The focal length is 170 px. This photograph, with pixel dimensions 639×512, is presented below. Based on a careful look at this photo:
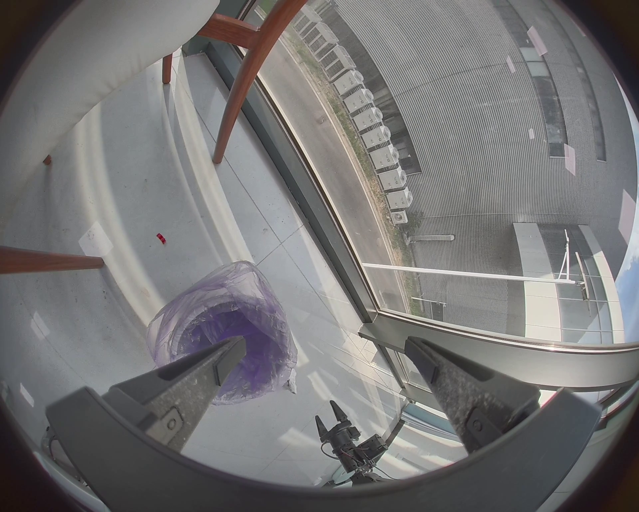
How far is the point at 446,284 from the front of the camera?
56.5cm

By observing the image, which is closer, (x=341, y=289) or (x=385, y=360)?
(x=341, y=289)

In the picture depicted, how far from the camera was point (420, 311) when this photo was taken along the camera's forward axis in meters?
0.758

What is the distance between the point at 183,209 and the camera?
383 millimetres

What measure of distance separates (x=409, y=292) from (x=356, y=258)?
0.947 feet

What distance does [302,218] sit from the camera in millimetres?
650

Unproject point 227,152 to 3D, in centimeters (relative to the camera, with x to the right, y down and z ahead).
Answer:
(-28.9, -32.5, 44.1)

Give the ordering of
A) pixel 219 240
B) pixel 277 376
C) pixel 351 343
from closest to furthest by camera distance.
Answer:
pixel 277 376 → pixel 219 240 → pixel 351 343

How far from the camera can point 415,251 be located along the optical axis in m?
0.573

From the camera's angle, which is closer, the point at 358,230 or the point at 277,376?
the point at 277,376

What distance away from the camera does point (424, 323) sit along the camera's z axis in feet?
2.437

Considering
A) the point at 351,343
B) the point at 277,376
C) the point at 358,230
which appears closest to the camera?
the point at 277,376

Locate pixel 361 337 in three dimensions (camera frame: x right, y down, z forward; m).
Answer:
(0.241, 0.475, 0.959)

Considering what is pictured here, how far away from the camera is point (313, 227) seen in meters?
0.670

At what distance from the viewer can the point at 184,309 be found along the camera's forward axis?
230 mm

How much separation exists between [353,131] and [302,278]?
0.554 m

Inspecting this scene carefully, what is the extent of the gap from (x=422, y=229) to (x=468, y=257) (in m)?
0.190

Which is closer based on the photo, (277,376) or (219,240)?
(277,376)

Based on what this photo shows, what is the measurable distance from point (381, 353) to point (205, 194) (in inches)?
57.63

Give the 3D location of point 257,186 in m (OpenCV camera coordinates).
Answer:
(-0.209, -0.231, 0.520)

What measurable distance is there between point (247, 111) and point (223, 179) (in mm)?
255

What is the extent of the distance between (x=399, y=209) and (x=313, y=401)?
3.267 ft

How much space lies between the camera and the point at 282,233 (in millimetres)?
601
